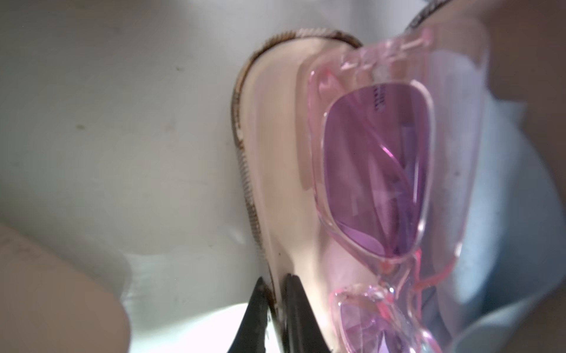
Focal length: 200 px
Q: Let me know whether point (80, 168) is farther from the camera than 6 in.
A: No
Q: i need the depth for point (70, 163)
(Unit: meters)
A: Roughly 0.061 m.
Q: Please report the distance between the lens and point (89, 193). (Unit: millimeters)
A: Close to 64 mm.
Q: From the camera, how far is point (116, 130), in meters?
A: Roughly 0.063 m from the viewpoint.
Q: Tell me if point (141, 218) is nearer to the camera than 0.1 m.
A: Yes
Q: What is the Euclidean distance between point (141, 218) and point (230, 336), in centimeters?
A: The distance is about 6.6 cm.
